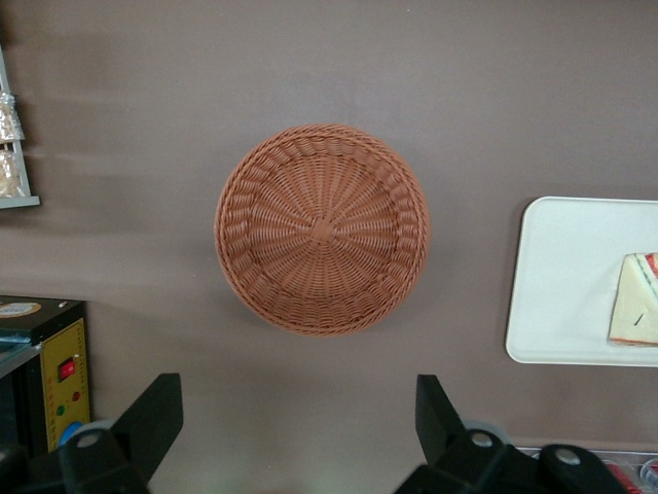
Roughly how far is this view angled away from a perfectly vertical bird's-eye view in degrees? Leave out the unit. 11
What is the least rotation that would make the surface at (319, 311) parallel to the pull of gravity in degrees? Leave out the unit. 42
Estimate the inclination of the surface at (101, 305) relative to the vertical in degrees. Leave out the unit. 90
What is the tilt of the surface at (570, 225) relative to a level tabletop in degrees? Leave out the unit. 1
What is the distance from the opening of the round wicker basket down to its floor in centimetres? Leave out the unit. 4.7
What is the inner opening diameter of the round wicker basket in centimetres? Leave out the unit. 27.4
